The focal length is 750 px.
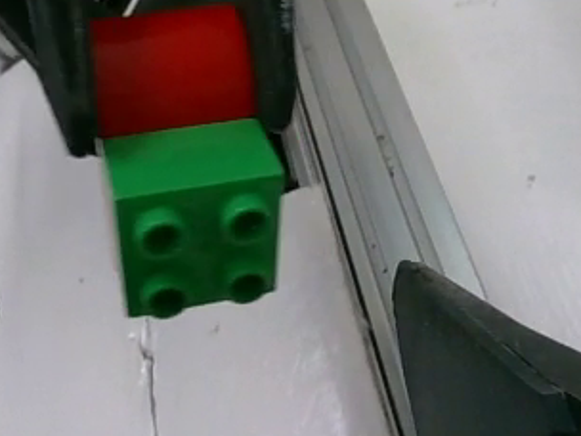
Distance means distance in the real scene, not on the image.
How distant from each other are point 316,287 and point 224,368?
0.245 feet

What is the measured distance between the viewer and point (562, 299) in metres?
0.373

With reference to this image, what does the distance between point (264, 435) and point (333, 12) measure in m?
0.310

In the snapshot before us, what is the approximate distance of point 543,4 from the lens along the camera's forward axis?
1.501 ft

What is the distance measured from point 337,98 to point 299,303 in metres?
0.152

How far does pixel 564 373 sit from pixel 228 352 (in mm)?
377

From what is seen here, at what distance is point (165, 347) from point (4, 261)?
0.227m

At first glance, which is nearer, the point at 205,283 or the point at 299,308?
the point at 205,283

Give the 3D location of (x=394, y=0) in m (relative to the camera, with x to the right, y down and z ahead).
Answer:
(0.072, -0.152, 0.527)

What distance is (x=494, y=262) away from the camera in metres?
0.400

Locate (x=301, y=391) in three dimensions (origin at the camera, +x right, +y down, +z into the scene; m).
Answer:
(0.005, 0.094, 0.419)

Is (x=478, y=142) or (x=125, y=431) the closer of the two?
(x=478, y=142)

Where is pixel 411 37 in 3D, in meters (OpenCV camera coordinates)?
(0.080, -0.120, 0.503)

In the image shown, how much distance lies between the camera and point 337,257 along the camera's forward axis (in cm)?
44.6

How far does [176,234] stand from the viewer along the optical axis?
0.434ft

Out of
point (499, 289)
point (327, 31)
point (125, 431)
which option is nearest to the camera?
point (499, 289)

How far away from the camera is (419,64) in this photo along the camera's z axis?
48.9cm

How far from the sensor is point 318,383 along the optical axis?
0.415 meters

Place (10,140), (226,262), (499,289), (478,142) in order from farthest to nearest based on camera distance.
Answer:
(10,140)
(478,142)
(499,289)
(226,262)

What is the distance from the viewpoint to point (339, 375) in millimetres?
410

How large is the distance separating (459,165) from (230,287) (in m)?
0.320

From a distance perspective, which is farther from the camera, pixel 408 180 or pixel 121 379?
pixel 121 379

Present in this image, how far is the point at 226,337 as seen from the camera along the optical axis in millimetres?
464
